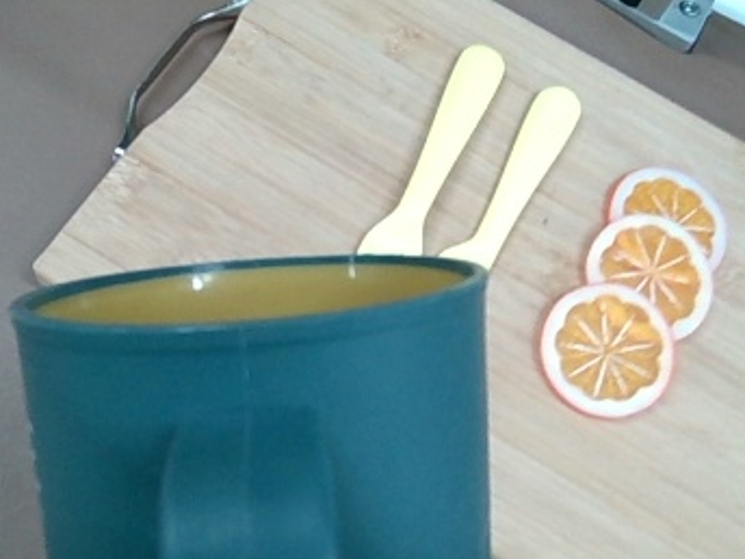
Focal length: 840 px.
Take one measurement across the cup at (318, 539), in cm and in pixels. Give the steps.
Physical span ≈ 6.5 cm
Edge pixels: (47, 546), (487, 536)
Span in the image = √((487 − 47)² + (546 − 536)²) = 440 px
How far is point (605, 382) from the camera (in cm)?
34.7
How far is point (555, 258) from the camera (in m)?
0.368
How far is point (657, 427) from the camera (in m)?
0.348
